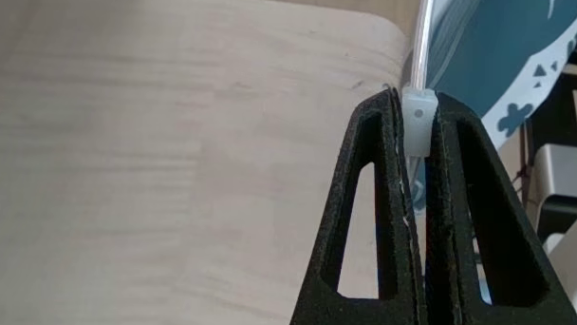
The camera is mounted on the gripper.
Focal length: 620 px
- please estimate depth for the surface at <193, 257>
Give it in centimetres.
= 32.7
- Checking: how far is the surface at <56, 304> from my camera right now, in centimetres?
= 31.0
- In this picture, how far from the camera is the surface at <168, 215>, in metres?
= 0.340
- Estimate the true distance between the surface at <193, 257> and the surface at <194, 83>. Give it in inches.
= 4.7
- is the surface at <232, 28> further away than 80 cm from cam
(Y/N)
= N.
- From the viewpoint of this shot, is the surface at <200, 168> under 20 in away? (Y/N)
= Y.
